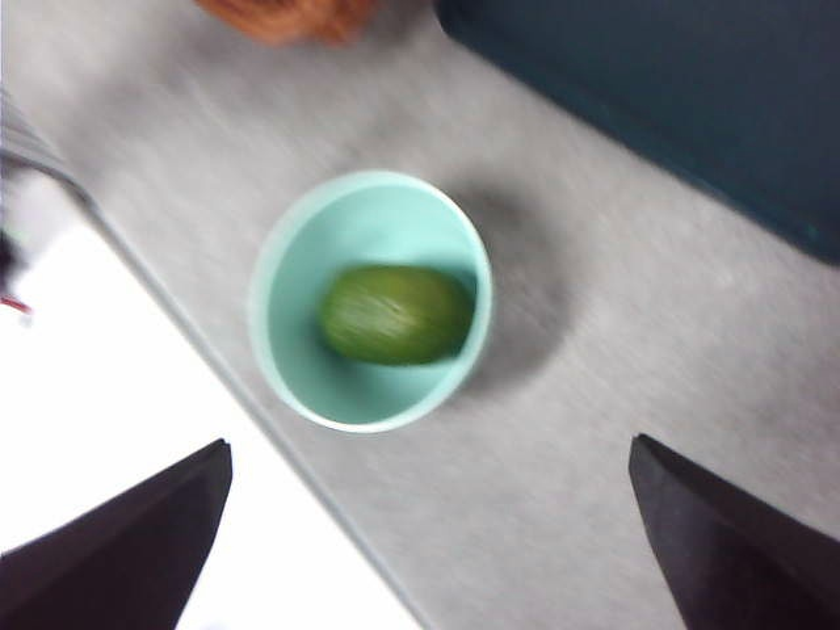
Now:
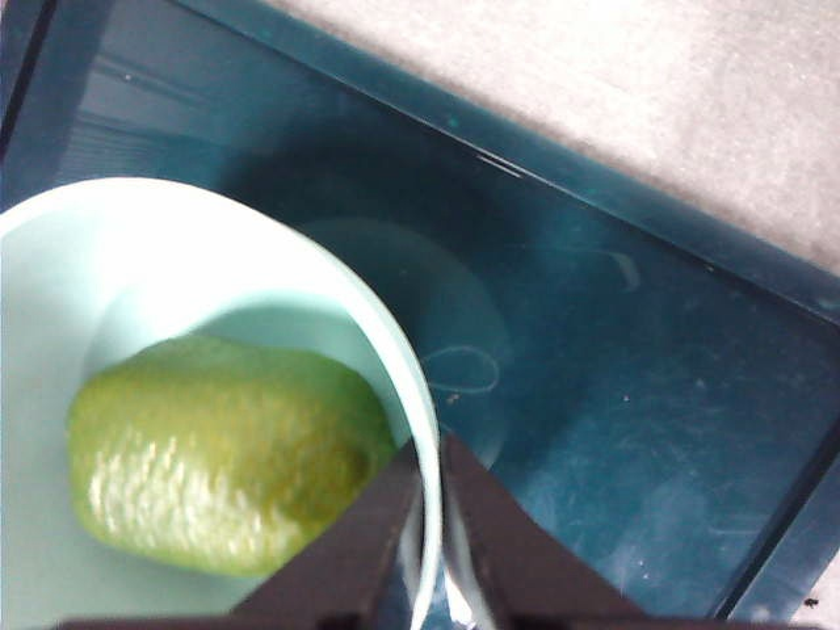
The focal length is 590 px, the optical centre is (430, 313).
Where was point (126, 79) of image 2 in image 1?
out of view
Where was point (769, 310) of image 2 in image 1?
out of view
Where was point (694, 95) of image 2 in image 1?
out of view
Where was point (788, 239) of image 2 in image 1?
out of view
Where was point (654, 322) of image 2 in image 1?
out of view
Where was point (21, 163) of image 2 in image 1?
out of view
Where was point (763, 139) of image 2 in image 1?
out of view
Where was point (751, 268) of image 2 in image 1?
out of view
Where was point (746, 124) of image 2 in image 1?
out of view
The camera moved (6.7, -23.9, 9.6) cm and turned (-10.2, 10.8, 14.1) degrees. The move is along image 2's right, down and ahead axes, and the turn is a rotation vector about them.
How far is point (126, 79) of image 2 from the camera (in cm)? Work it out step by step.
Match in image 1: out of view, so can't triangulate
Depth ≈ 17.1 cm
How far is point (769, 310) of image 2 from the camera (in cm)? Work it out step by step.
Match in image 1: out of view, so can't triangulate
Depth ≈ 13.9 cm
